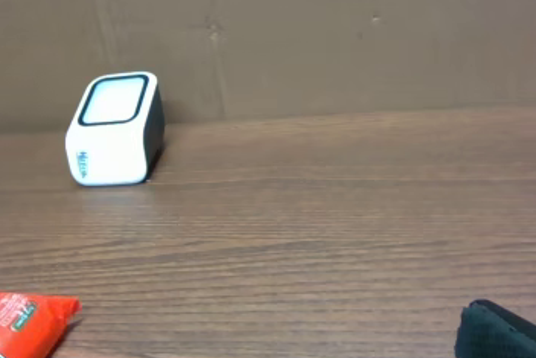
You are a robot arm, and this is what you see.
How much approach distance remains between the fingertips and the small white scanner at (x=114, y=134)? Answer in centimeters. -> About 39.9 cm, forward only.
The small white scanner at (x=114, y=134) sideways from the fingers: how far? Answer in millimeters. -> Something like 117 mm to the left.
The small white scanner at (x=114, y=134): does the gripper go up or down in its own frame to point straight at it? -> Go down.
